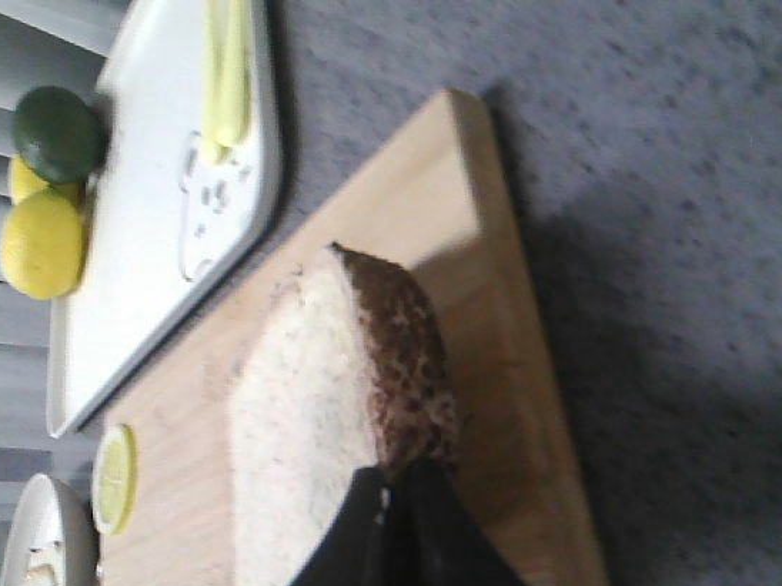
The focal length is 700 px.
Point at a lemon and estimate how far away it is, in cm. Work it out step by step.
Location: (42, 245)
Edge pixels: (42, 190), (42, 298)
Apparent span = 298 - 190 = 108 px
Actual span ≈ 8.6 cm
Distance from the camera = focal length * actual span / apparent span = 700 * 8.6 / 108 = 55.7 cm
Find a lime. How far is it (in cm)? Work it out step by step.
Location: (60, 136)
Edge pixels: (27, 164), (86, 106)
Apparent span = sqrt((86 - 27)^2 + (164 - 106)^2) = 83 px
Actual span ≈ 6.5 cm
Distance from the camera = focal length * actual span / apparent span = 700 * 6.5 / 83 = 54.8 cm
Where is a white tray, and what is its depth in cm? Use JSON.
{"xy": [164, 241], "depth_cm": 43.0}
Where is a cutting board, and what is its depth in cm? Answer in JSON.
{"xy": [425, 206], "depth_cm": 20.4}
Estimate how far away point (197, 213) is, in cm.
39.2
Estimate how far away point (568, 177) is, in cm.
18.5
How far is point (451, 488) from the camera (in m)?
0.104
